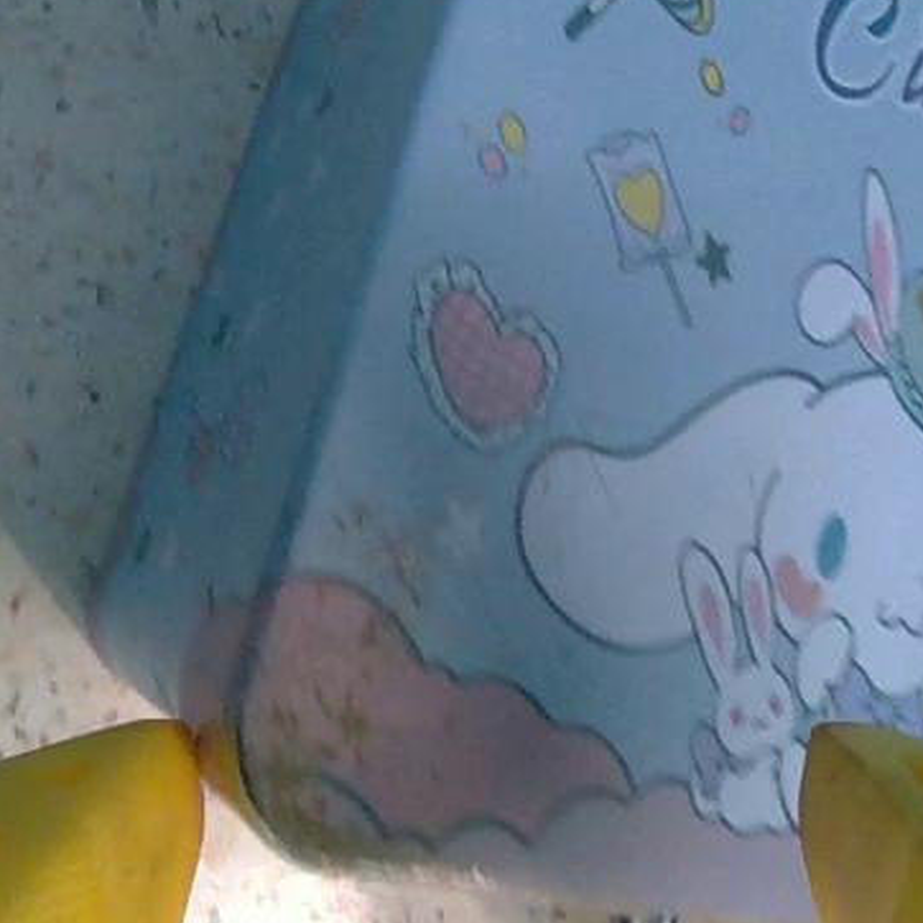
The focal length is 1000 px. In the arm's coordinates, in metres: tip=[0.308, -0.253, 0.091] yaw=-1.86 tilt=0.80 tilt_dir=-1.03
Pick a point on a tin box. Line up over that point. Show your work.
Tin box: at (740, 309)
Where the gripper would land: (462, 761)
Error right in the picture ≈ 0.039 m
Error up in the picture ≈ 0.049 m
Picture right, in the arm's axes = (cos(yaw), sin(yaw)) = (cos(-1.86), sin(-1.86)) = (-0.285, -0.958)
Picture up, in the arm's axes = (-sin(yaw), cos(yaw)) = (0.958, -0.285)
Move = error right * picture right + error up * picture up = 0.039 * (-0.285, -0.958) + 0.049 * (0.958, -0.285) = (0.036, -0.051) m
New position = tip + move = (0.308, -0.253) + (0.036, -0.051) = (0.344, -0.304) m
Length of the move = sqrt(0.036^2 + (-0.051)^2) = 0.062 m
Already lined up (within 0.02 m)? 0.062 >= 0.02, so no
